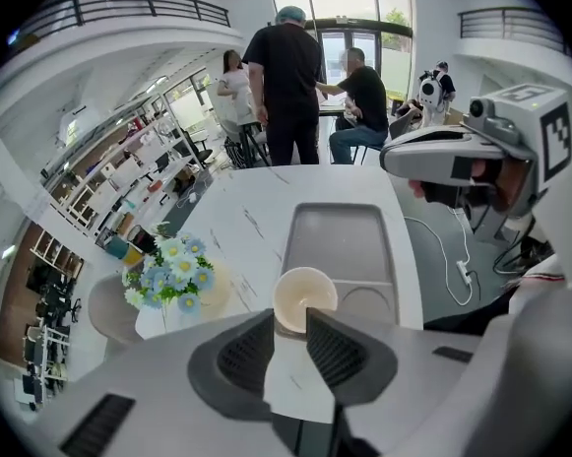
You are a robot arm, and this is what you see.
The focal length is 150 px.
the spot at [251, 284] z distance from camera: 308 millimetres
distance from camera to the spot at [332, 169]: 510 millimetres
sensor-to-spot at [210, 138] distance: 4610 millimetres
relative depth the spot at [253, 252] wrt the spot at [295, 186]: -128 millimetres
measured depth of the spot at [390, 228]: 322 millimetres
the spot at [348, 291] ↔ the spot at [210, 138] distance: 6204 millimetres
